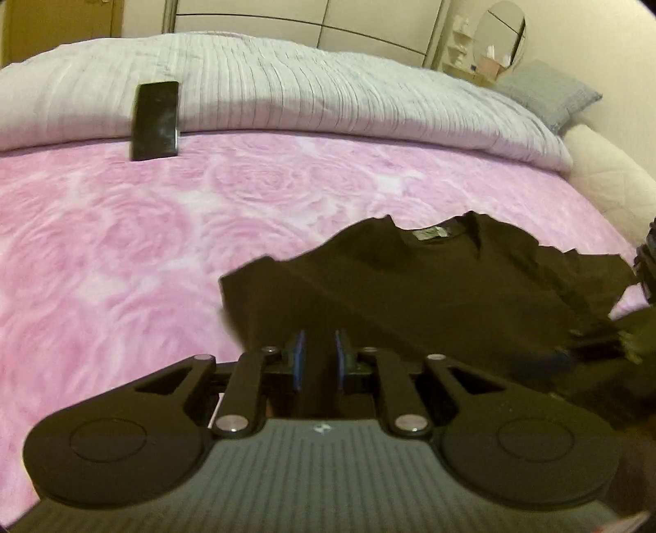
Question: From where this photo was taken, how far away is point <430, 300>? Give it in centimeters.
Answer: roughly 27.2 cm

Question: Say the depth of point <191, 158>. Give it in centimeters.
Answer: roughly 38.2 cm

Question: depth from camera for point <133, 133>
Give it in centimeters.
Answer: roughly 36.1 cm

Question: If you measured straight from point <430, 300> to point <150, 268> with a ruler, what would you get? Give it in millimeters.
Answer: roughly 255 mm

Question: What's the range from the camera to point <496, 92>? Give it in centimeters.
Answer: roughly 103.1 cm

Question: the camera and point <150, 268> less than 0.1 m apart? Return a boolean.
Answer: false

